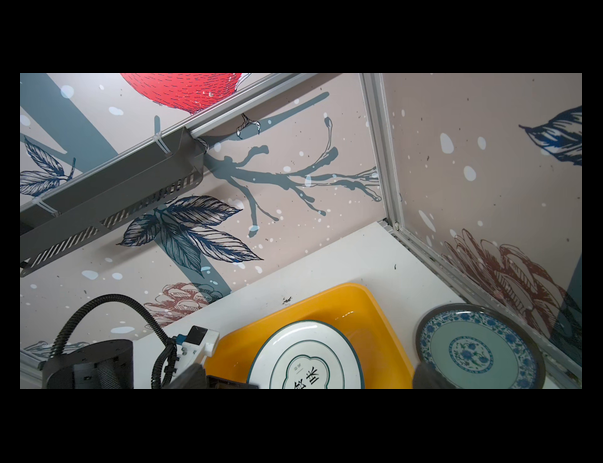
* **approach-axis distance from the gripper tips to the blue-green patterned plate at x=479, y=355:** 0.161 metres
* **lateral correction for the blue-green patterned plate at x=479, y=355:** right
